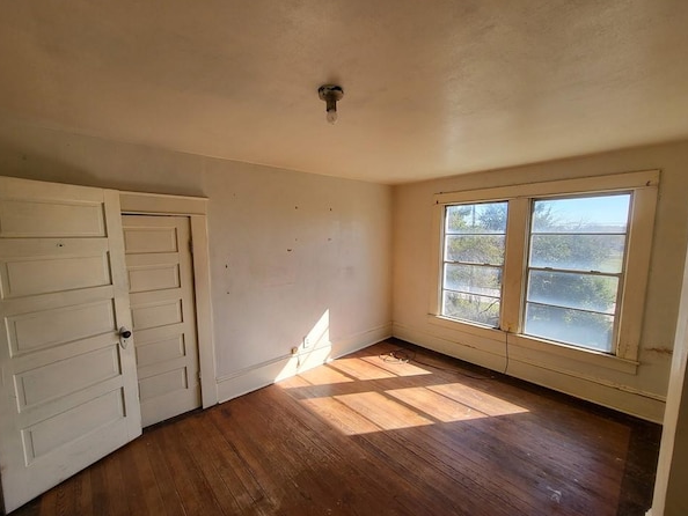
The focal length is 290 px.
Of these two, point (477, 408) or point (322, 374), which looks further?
point (322, 374)

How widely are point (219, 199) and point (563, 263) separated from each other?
3.56 m

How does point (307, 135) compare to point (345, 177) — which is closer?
point (307, 135)

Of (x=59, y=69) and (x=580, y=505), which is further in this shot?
(x=580, y=505)

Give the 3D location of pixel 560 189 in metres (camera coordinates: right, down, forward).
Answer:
(2.18, -0.69, 2.99)

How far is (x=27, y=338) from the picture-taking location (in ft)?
5.95

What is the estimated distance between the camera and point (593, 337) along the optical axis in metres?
2.93

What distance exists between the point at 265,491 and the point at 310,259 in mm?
2325

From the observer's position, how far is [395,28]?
1074mm

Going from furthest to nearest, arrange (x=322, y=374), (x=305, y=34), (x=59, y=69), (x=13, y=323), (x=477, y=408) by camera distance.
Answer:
(x=322, y=374) > (x=477, y=408) > (x=13, y=323) > (x=59, y=69) > (x=305, y=34)

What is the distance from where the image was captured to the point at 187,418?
2.67m

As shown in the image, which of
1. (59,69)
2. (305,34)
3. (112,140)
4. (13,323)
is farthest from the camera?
(112,140)

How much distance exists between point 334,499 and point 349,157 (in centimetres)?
276

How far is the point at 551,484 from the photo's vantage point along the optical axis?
77.4 inches

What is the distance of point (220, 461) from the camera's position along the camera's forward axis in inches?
85.0

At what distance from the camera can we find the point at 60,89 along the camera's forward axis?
1519mm

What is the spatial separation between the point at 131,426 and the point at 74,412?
46cm

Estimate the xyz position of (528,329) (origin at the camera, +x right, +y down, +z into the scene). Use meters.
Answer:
(2.12, 0.82, 3.35)

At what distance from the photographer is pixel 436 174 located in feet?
12.1

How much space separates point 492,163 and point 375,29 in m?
2.57

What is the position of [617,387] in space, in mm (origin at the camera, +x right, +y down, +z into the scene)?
(2597, 1229, 2762)

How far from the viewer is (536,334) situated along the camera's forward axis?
329cm

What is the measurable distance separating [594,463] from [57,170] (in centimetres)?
446
